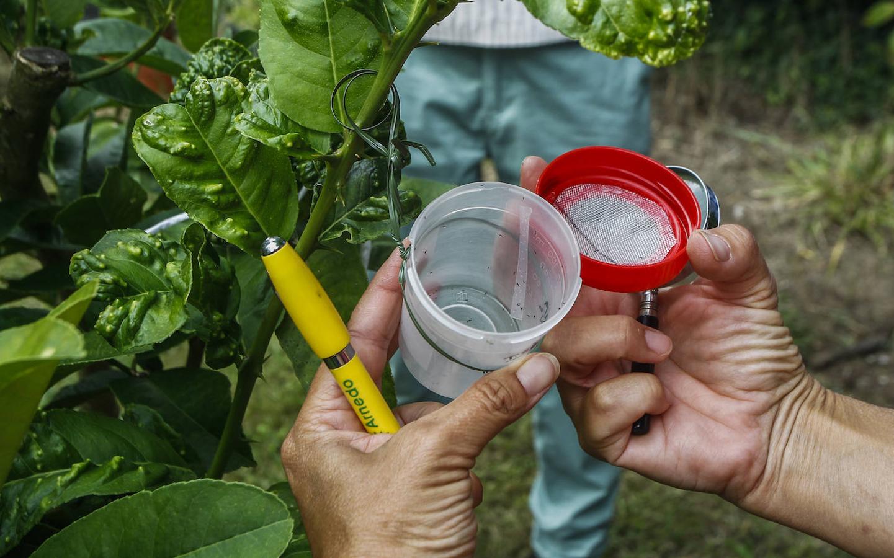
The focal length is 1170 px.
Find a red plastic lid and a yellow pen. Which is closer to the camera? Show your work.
Red plastic lid: at (630, 188), depth ≈ 49.6 cm
Yellow pen: at (326, 333), depth ≈ 42.0 cm
Compare the depths: 42.0 < 49.6
Closer to the camera: yellow pen
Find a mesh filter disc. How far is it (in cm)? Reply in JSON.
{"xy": [616, 224], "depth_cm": 49.4}
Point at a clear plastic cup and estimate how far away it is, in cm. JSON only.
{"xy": [484, 282], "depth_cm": 49.2}
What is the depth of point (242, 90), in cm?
40.3
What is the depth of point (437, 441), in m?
0.41
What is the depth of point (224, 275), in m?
0.41
